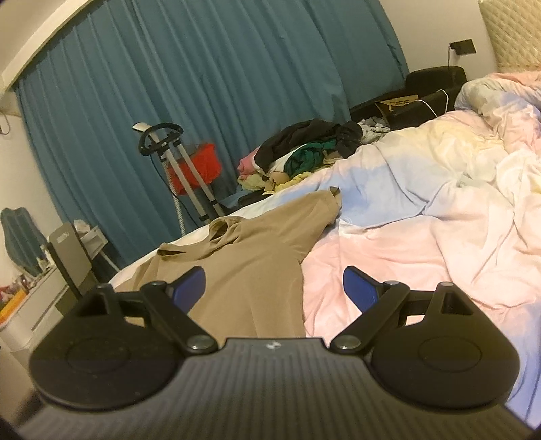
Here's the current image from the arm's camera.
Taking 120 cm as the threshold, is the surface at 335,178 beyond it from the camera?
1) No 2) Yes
1) No
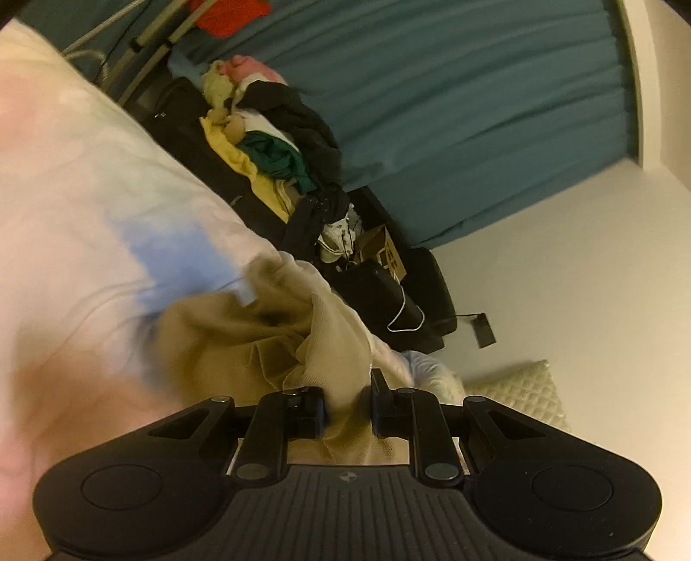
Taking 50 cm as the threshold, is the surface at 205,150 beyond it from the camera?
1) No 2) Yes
2) Yes
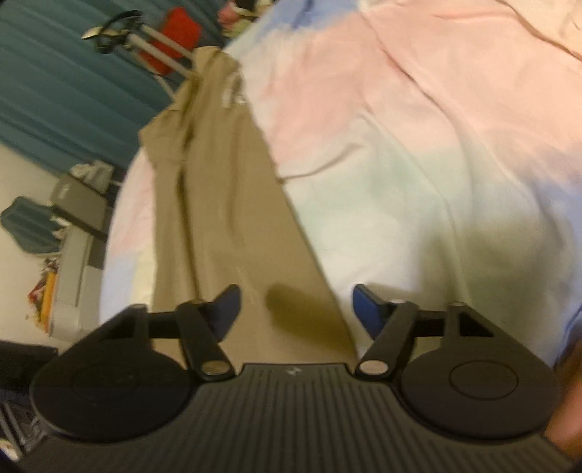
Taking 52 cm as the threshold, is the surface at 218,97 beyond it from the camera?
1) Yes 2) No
2) No
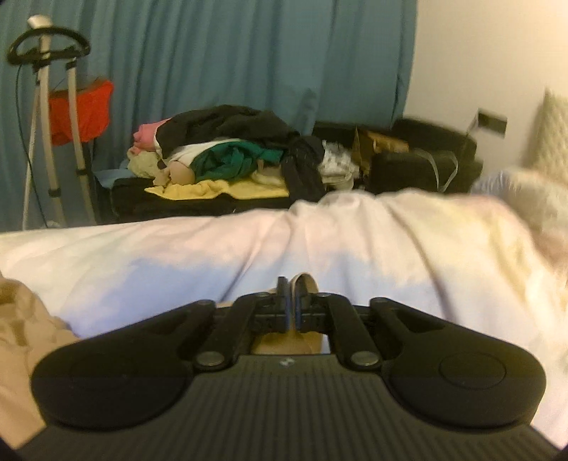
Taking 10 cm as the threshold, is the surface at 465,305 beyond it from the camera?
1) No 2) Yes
2) Yes
